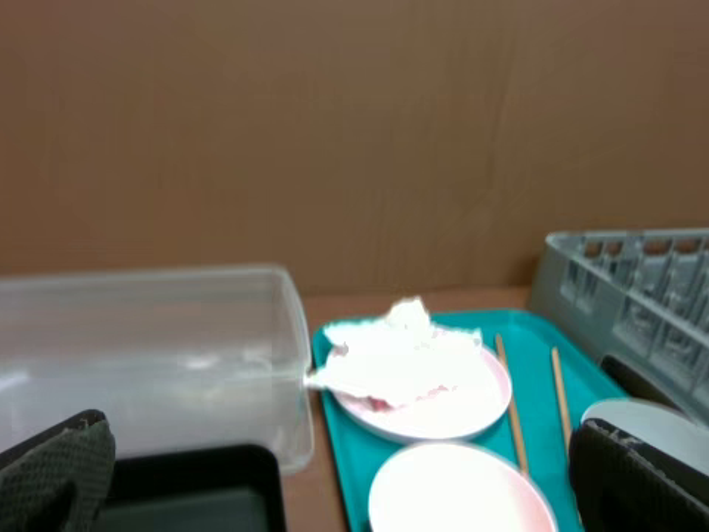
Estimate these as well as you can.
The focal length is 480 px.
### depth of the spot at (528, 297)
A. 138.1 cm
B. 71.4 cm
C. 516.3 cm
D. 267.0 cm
B. 71.4 cm

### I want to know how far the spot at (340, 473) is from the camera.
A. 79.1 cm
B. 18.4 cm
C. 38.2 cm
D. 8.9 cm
C. 38.2 cm

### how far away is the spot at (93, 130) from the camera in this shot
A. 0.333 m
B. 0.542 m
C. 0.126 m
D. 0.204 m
B. 0.542 m

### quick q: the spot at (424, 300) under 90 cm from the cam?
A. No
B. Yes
B. Yes

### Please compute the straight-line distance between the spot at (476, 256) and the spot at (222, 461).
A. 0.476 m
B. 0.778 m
A. 0.476 m

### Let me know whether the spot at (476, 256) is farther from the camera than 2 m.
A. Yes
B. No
B. No

